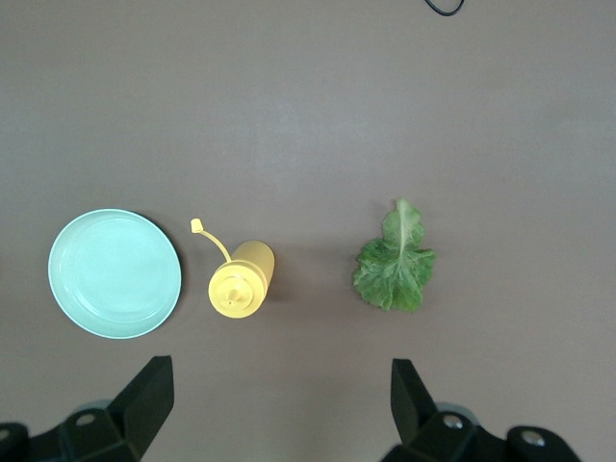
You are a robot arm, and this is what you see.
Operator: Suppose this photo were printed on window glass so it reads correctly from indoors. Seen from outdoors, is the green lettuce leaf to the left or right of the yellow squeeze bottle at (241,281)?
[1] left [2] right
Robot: 1
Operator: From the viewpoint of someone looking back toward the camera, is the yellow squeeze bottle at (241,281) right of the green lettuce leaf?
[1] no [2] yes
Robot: 2
